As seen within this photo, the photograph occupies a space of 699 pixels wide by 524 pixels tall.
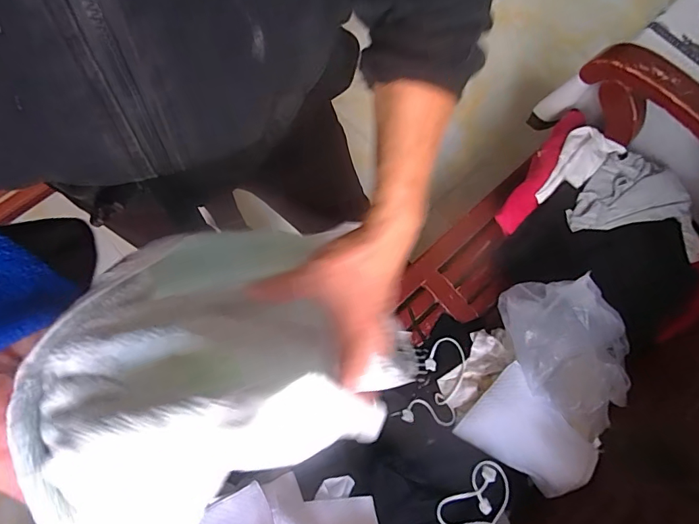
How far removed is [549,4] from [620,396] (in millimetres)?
1422

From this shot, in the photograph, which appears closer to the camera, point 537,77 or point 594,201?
point 594,201

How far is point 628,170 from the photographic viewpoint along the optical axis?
3.193ft

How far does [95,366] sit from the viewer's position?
0.733ft

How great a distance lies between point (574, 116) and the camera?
108.7cm

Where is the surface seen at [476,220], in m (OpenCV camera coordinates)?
(0.284, -0.093, 1.000)

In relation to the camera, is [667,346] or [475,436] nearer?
[475,436]

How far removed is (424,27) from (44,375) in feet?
1.04

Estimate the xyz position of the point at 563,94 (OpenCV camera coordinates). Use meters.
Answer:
(0.529, -0.414, 1.107)

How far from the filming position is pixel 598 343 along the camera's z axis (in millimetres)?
784

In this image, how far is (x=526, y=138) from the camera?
60.99 inches

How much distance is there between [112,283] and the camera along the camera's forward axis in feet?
0.92

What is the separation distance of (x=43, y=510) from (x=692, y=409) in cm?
113.5

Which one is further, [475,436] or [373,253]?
[475,436]

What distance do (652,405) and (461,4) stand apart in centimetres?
100.4

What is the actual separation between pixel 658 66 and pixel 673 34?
10.1 cm

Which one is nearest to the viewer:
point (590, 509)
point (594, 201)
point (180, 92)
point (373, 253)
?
point (180, 92)

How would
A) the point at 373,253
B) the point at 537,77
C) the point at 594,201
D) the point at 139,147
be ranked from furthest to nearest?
the point at 537,77, the point at 594,201, the point at 373,253, the point at 139,147

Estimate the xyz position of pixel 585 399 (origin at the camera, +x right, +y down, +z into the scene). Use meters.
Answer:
(0.408, 0.237, 0.775)

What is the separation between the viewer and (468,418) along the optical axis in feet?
2.77

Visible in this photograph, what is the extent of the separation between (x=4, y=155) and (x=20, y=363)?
0.347ft

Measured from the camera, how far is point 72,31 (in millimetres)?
182

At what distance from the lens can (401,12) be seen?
32.0cm
